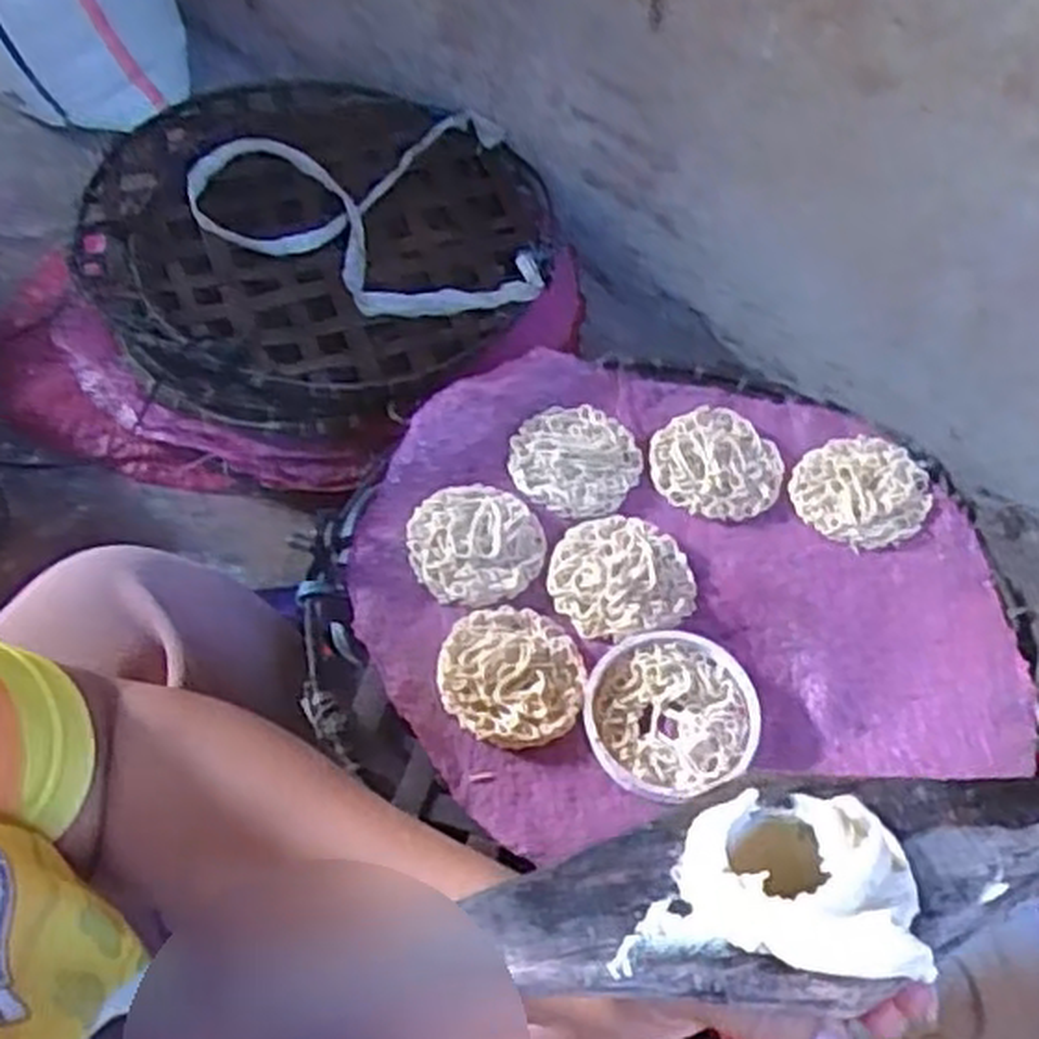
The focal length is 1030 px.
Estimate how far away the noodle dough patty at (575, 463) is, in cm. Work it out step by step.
Endpoints: (506, 464), (643, 464)
Physical size ≈ 8.2 cm
Apparent size = 643 - 506 = 137 px
Depth = focal length · physical size / apparent size = 1030 · 8.2 / 137 = 61.6 cm
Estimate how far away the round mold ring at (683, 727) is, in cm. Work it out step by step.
Endpoints: (582, 716), (761, 716)
Physical size ≈ 9.2 cm
Apparent size = 761 - 582 = 179 px
Depth = focal length · physical size / apparent size = 1030 · 9.2 / 179 = 52.9 cm
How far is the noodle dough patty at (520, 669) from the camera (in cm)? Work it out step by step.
Endpoints: (435, 678), (587, 678)
Physical size ≈ 7.9 cm
Apparent size = 587 - 435 = 152 px
Depth = focal length · physical size / apparent size = 1030 · 7.9 / 152 = 53.5 cm
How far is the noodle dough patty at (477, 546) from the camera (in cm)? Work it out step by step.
Endpoints: (405, 544), (547, 544)
Physical size ≈ 8.0 cm
Apparent size = 547 - 405 = 142 px
Depth = focal length · physical size / apparent size = 1030 · 8.0 / 142 = 58.0 cm
